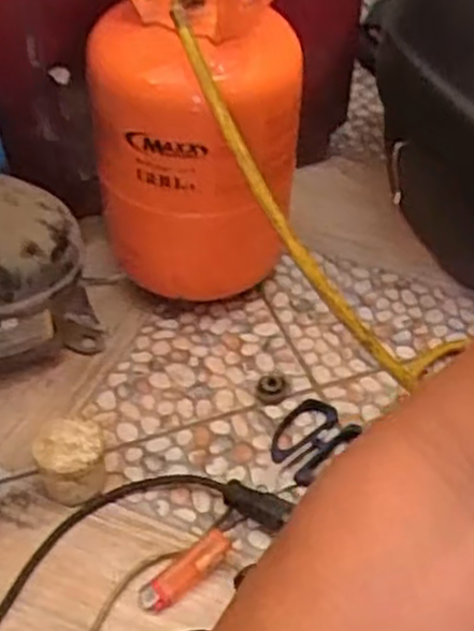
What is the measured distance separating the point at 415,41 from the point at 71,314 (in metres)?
0.437

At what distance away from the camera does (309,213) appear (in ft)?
3.106

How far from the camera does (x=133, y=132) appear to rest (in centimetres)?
69.9

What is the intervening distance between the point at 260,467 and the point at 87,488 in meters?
0.147

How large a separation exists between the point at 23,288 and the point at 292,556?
45.2cm

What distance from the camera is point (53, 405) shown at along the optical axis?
2.543ft

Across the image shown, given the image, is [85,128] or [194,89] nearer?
[194,89]

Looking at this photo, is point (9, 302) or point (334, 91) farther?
point (334, 91)

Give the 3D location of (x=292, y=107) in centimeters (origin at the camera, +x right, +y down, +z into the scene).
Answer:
(4.8, -17.9, 73.7)

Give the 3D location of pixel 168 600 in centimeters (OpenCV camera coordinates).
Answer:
(-5.2, 21.7, 63.6)

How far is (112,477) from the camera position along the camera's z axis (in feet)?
2.360

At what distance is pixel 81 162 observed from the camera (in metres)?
0.894

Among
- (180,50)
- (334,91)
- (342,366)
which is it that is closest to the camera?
(180,50)

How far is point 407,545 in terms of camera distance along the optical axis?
11.96 inches

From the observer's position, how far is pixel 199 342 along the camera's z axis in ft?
2.730

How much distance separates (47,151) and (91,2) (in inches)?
5.90

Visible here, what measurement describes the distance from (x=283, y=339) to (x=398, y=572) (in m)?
0.535

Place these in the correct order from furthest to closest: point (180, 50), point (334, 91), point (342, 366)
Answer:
point (334, 91) > point (342, 366) > point (180, 50)

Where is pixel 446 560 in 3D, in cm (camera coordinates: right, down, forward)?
(7.6, 9.0, 30.3)

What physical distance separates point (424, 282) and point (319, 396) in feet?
0.642

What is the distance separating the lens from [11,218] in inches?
27.76

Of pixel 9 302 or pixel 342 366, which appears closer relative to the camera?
pixel 9 302

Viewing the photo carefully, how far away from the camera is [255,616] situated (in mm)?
318
